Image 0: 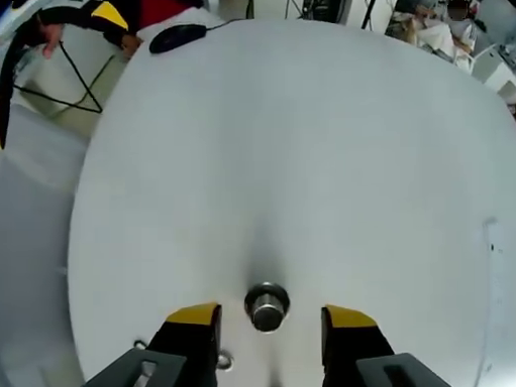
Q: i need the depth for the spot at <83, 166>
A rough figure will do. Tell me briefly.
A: Maybe 226mm.
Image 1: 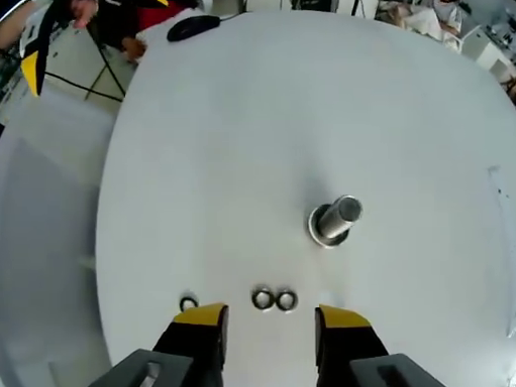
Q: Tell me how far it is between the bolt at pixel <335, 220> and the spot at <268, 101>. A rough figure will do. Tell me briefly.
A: ~171mm
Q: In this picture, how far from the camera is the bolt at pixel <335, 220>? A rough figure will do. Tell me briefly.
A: 125mm or so.
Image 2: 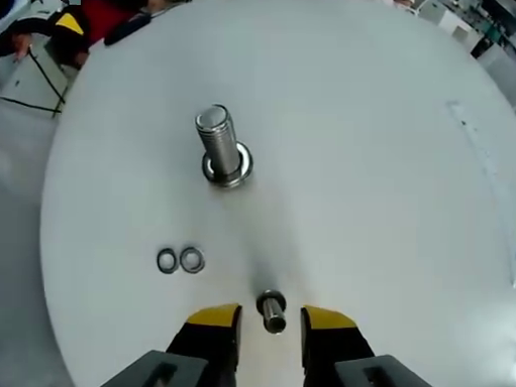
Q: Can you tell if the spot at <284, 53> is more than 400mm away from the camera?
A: no
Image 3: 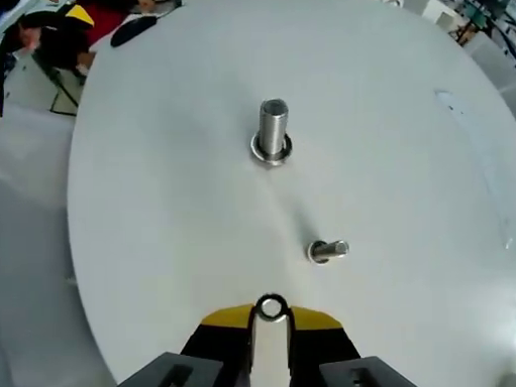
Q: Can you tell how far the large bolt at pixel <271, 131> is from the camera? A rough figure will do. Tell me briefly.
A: Around 147mm.
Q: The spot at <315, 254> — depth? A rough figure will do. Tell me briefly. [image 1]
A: Close to 172mm.
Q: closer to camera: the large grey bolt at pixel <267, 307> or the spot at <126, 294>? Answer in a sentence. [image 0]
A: It looks like the large grey bolt at pixel <267, 307> is nearer.
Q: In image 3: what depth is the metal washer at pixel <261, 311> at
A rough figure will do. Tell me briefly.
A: Somewhere near 117mm.
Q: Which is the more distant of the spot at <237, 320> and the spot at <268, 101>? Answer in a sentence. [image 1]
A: I'd go with the spot at <268, 101>.
